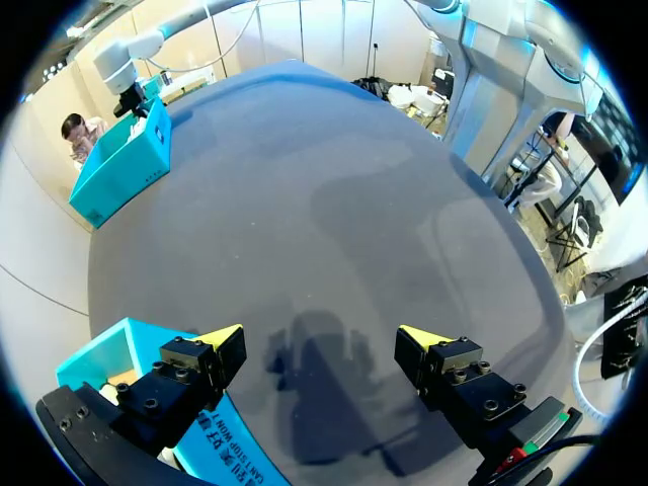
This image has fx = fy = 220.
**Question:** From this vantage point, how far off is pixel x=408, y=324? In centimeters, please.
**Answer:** about 26.2 cm

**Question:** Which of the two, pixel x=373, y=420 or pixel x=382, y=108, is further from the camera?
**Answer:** pixel x=382, y=108

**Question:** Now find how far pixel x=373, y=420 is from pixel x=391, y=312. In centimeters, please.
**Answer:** about 15.4 cm

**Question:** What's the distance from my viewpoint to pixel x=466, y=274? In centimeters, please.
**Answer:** about 29.0 cm

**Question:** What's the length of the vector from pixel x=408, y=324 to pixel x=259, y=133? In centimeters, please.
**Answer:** about 50.6 cm

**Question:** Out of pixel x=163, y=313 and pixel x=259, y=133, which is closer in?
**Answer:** pixel x=163, y=313

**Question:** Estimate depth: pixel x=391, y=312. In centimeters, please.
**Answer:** about 27.0 cm

